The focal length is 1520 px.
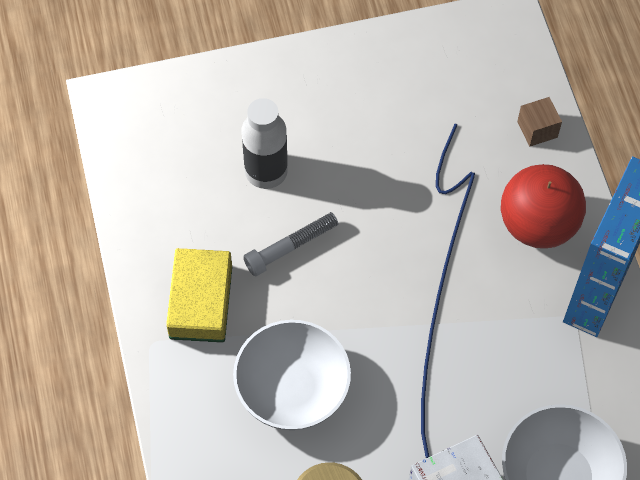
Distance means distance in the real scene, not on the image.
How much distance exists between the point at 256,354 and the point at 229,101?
29.9 centimetres

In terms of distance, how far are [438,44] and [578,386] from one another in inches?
16.29

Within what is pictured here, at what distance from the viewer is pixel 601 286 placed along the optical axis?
4.599 feet

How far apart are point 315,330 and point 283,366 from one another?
48 mm

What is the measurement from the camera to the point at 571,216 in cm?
148.2

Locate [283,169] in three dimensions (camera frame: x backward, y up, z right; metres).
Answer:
(-1.551, 0.072, -0.037)

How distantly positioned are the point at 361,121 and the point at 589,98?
3.423ft

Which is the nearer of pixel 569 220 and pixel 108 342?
pixel 569 220

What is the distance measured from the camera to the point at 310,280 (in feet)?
4.988

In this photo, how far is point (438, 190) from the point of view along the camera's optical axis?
5.128ft

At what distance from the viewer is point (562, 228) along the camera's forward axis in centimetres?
148.3

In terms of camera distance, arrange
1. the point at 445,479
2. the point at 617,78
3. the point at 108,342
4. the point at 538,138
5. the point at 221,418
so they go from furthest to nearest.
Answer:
the point at 617,78 → the point at 108,342 → the point at 538,138 → the point at 221,418 → the point at 445,479

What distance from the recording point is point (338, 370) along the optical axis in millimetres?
1458

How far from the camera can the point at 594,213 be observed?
1.556 m

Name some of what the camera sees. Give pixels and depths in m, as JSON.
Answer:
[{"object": "bowl", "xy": [291, 374], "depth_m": 1.470}, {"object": "bottle", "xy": [264, 145], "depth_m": 1.493}]

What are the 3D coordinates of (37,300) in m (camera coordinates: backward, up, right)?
(-2.386, -0.095, -0.442)

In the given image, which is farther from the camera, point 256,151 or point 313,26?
point 313,26

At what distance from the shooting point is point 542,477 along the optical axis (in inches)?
56.06
